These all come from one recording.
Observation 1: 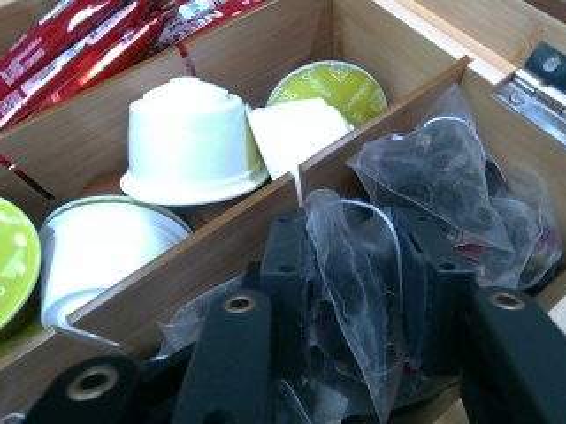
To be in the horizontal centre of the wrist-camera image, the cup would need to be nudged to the right.
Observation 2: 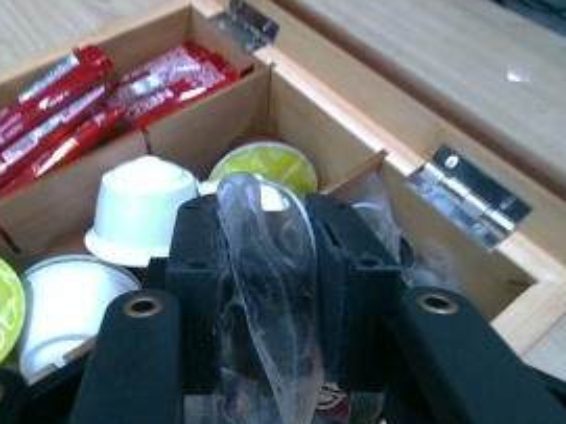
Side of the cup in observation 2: left.
